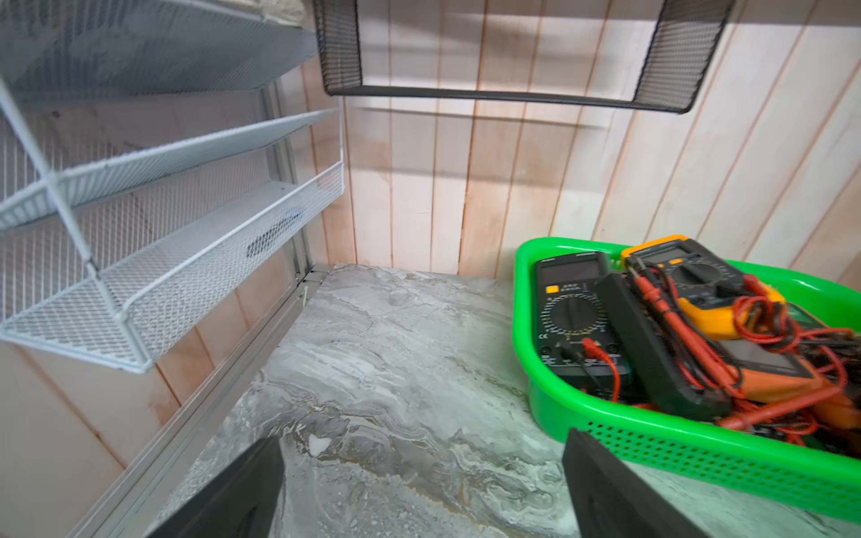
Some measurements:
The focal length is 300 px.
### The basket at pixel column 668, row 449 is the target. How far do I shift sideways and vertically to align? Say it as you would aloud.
Right nineteen centimetres and down thirteen centimetres

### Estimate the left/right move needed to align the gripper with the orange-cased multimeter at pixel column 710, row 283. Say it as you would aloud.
Right twenty-six centimetres

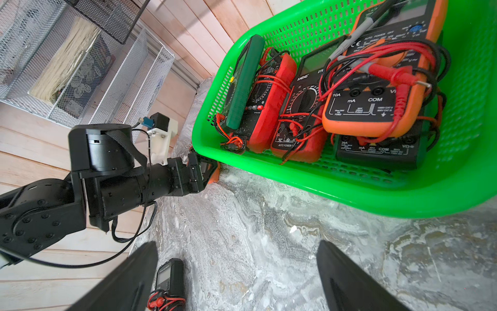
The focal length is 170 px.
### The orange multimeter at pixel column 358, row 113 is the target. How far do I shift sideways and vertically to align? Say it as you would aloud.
Right twelve centimetres and up four centimetres

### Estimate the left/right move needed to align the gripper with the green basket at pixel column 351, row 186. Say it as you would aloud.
Right nine centimetres

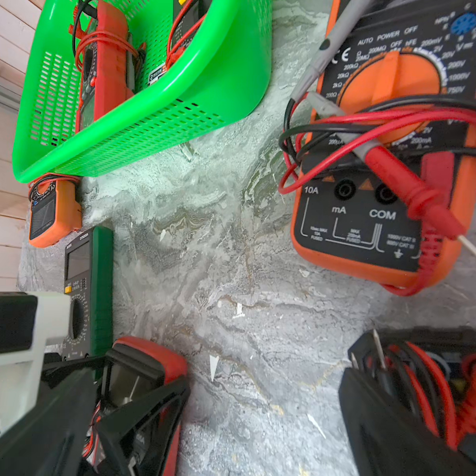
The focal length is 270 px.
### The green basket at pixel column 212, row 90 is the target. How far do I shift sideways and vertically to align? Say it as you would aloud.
Left one centimetre and up nine centimetres

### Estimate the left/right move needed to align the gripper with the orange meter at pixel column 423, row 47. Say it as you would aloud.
Right nine centimetres

